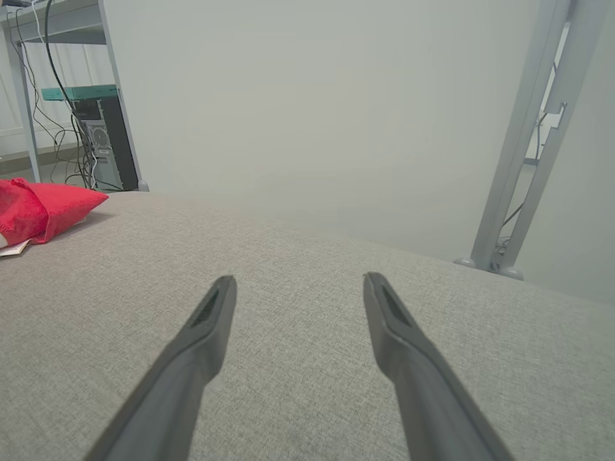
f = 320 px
Check: the point at column 214, row 329 nearer than 180 millimeters to camera?
Answer:
yes
How far is the point at column 98, row 131 from me, looking through this camera? Answer in a sentence.
Answer:
The point at column 98, row 131 has a depth from the camera of 1057 millimeters.
Farther one, the point at column 25, row 298 or the point at column 387, row 66? Answer in a sentence.
Answer:
In terms of distance to the camera, between the point at column 25, row 298 and the point at column 387, row 66 the larger belongs to the point at column 387, row 66.
Find the distance between the point at column 243, row 391 and the camera. Answer in a sentence.
Answer:
The camera's distance to the point at column 243, row 391 comes out to 167 millimeters.
which one is more distant the point at column 545, row 145 or the point at column 590, row 331
Answer in a sentence.
Answer:
As for the point at column 545, row 145 and the point at column 590, row 331, the farther away is the point at column 545, row 145.
The point at column 545, row 145 from the point at column 590, row 331, distance? Answer in a sentence.
Answer:
The real-world distance between the point at column 545, row 145 and the point at column 590, row 331 is approximately 306 millimeters.
Give the 3D distance separating the point at column 98, row 131 and the point at column 243, row 391. Answer in a sentence.
Answer:
The point at column 98, row 131 and the point at column 243, row 391 sit about 1210 millimeters from each other.
